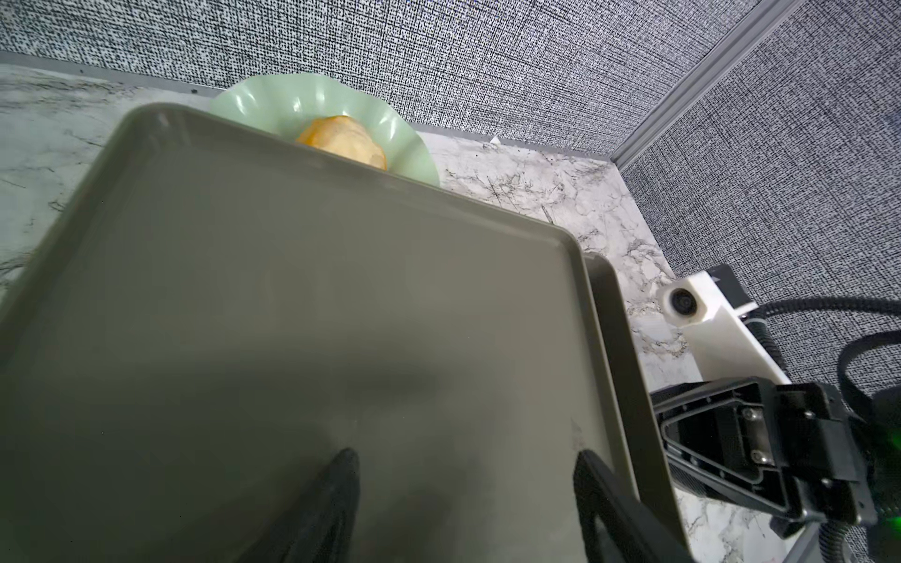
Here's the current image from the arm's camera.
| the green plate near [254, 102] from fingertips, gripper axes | Left by 8.0 inches, then up by 3.9 inches, then forward by 11.6 inches. |
